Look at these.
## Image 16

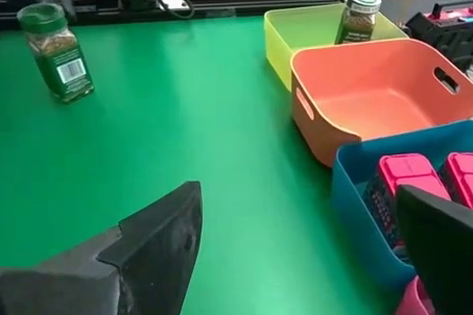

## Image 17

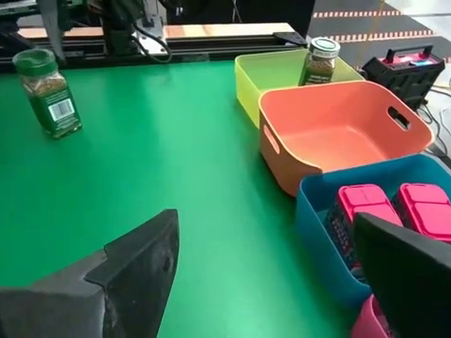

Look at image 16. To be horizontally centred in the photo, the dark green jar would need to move right.
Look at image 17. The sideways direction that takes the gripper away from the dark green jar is right.
